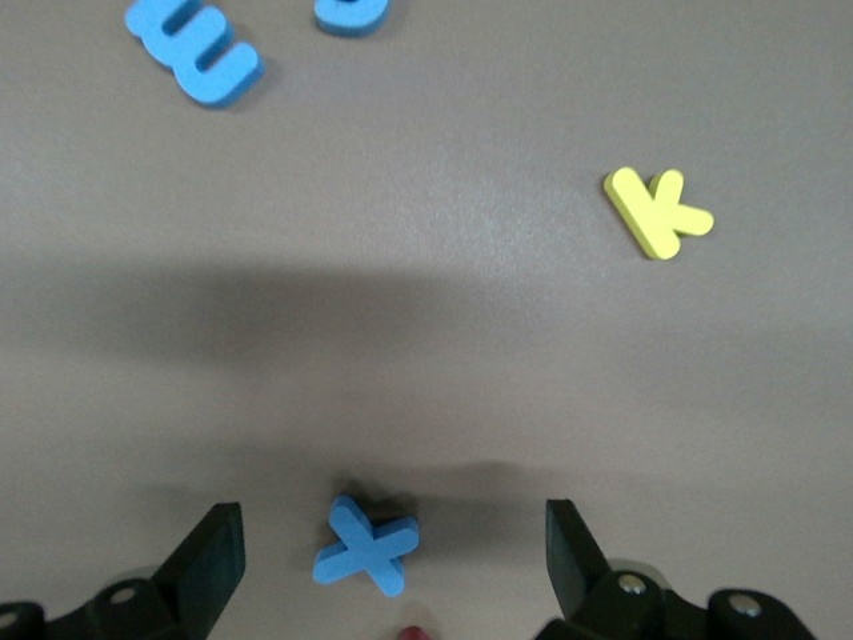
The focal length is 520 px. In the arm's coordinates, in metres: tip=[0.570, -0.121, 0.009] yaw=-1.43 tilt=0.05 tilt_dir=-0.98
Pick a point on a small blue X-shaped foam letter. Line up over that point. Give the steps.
Small blue X-shaped foam letter: at (368, 550)
Spot straight below the gripper: (395, 493)
Gap right in the image: about -0.009 m
Gap up in the image: about -0.016 m
Image right, in the arm's axes = (cos(yaw), sin(yaw)) = (cos(-1.43), sin(-1.43)) = (0.140, -0.990)
Image up, in the arm's axes = (-sin(yaw), cos(yaw)) = (0.990, 0.140)
Move = gap right * image right + gap up * image up = -0.009 * (0.140, -0.990) + (-0.016) * (0.990, 0.140) = (-0.017, 0.007) m
Goal = tip + move = (0.570, -0.121) + (-0.017, 0.007) = (0.553, -0.114) m
Distance to move = sqrt((-0.017)^2 + 0.007^2) = 0.018 m
Lined up to begin with (within 0.02 m)? 0.018 < 0.02, so yes
